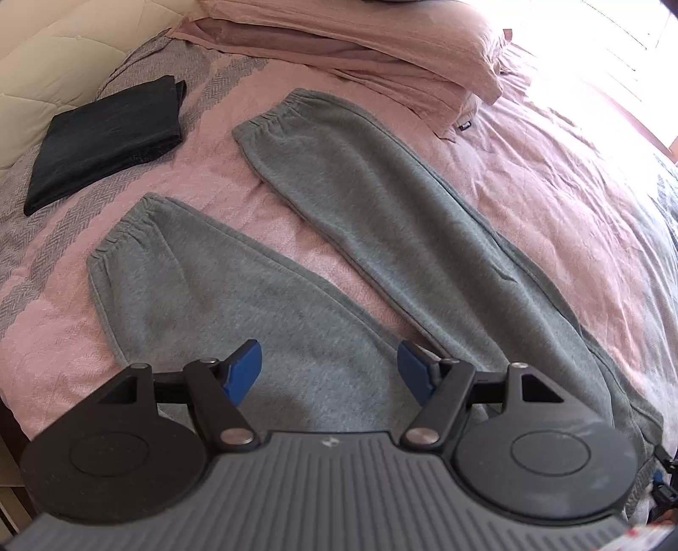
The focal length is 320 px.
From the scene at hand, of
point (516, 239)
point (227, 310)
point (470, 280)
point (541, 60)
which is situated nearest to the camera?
point (227, 310)

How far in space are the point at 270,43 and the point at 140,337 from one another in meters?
0.624

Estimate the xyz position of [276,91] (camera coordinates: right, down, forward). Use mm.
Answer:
(-101, -323, 508)

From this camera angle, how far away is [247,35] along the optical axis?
559 millimetres

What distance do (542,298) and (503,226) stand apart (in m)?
0.118

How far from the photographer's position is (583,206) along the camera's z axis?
0.444 meters

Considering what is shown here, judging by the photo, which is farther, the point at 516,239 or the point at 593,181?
the point at 593,181

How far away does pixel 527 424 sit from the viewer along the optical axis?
0.058m

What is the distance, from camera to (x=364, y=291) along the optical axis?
13.72 inches

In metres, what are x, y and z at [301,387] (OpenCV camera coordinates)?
(-0.027, 0.104, 0.267)

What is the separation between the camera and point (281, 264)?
0.350 meters

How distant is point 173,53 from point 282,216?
605 millimetres

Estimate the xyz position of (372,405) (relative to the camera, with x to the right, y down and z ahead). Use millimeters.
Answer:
(36, 122, 264)

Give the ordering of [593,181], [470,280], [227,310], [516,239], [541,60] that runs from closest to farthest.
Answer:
[227,310] < [470,280] < [516,239] < [593,181] < [541,60]

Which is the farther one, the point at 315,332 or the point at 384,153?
the point at 384,153

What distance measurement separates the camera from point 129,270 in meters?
0.317

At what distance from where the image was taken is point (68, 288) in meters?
0.311

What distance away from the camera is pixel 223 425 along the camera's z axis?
0.064 m

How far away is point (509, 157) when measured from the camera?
1.609ft

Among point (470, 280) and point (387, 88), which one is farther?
point (387, 88)

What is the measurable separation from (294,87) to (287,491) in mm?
602

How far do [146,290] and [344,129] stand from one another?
0.361m

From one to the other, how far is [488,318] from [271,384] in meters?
0.245
